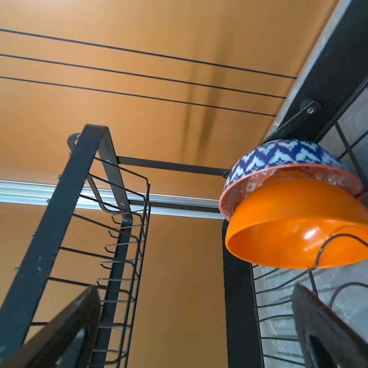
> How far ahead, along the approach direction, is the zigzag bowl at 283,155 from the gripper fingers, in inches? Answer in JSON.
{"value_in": 3.3}
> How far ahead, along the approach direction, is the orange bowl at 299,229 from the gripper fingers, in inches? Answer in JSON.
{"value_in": 3.8}
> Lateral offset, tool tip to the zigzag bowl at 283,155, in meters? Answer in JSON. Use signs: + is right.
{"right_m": 0.069}
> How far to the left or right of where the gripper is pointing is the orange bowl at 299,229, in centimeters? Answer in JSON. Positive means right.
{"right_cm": 10.5}
